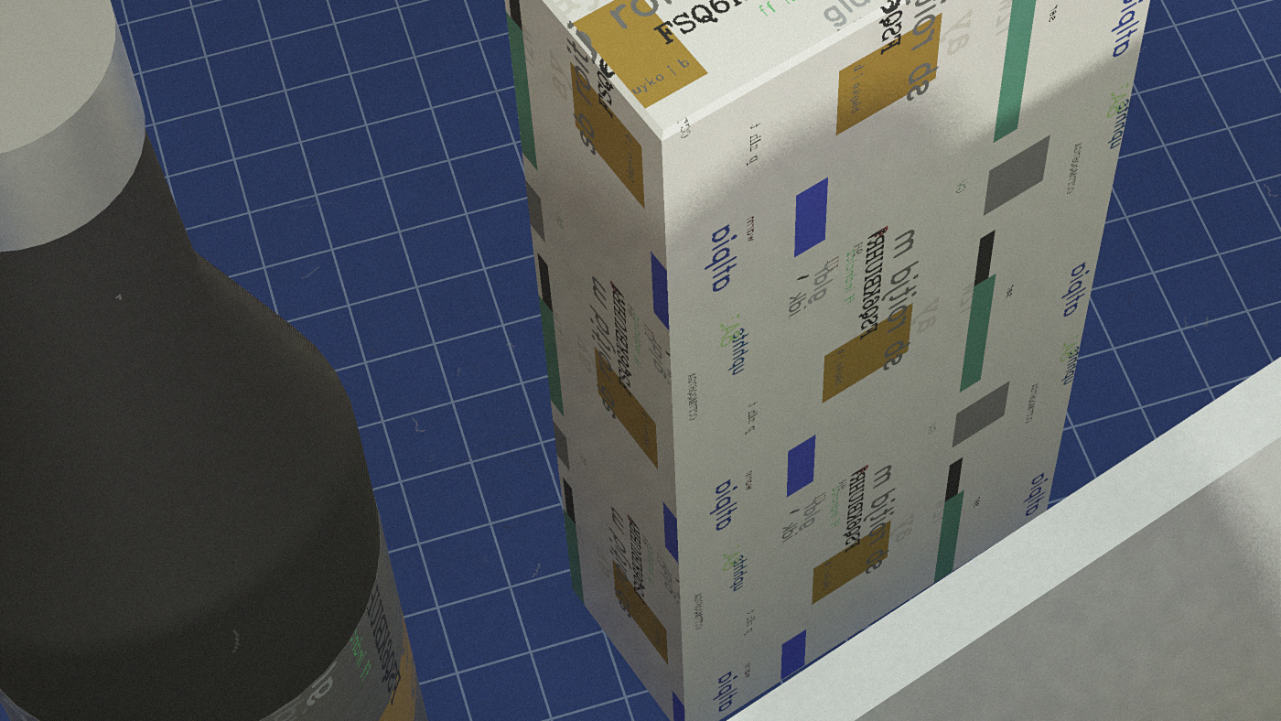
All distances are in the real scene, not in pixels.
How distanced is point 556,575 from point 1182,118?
164 millimetres

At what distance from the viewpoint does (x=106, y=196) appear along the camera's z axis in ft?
0.973

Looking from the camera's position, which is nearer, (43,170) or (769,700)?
(43,170)

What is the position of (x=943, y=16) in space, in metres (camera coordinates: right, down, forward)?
(0.039, -0.045, 0.355)

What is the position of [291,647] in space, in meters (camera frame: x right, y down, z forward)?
(-0.046, 0.038, 0.364)

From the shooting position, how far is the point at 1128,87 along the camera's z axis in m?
0.402

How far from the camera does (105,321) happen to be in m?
0.312

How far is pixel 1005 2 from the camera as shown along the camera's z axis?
362 millimetres

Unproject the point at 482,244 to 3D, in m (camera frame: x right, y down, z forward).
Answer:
(-0.032, -0.023, 0.552)

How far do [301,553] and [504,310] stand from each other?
0.631 feet

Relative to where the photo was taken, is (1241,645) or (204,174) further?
(204,174)

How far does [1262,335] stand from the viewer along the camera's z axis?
535 mm

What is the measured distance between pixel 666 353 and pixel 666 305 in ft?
0.043

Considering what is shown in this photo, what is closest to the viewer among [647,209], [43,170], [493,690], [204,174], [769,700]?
[43,170]

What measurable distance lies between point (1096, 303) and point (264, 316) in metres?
0.231

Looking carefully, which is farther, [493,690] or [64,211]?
[493,690]

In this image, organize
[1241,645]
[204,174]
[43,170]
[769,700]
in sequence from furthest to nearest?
[204,174]
[1241,645]
[769,700]
[43,170]

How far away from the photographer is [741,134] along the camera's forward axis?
1.137ft

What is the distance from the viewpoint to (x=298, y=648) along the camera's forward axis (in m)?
0.366

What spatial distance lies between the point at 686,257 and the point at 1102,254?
203mm

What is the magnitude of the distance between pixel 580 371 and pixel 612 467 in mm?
21

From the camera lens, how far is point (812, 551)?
1.517ft

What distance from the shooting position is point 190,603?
0.347 metres
